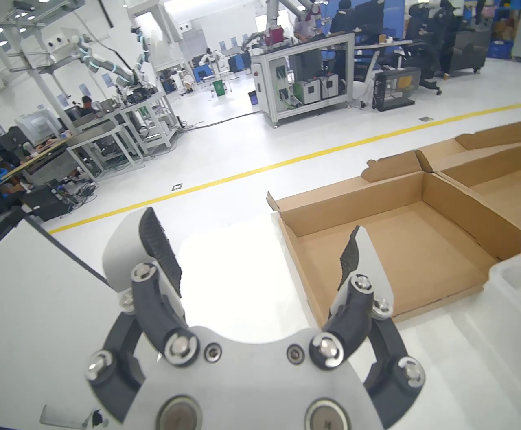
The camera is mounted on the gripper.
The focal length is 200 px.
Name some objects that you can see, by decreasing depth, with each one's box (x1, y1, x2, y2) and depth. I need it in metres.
1. black office chair: [228, 57, 240, 80]; 5.852 m
2. black office chair: [241, 52, 252, 73]; 5.670 m
3. green trash bin: [213, 80, 225, 96]; 5.619 m
4. metal frame workbench: [113, 91, 182, 154]; 3.671 m
5. metal frame workbench: [67, 125, 144, 183]; 3.306 m
6. black computer monitor: [64, 105, 81, 122]; 3.220 m
7. black office chair: [380, 4, 444, 95]; 2.499 m
8. black computer tower: [20, 185, 70, 221]; 2.401 m
9. black computer tower: [372, 67, 421, 112]; 2.351 m
10. metal frame workbench: [252, 33, 355, 127]; 2.305 m
11. black computer monitor: [354, 0, 385, 36]; 2.053 m
12. open cardboard box: [267, 151, 521, 325]; 0.326 m

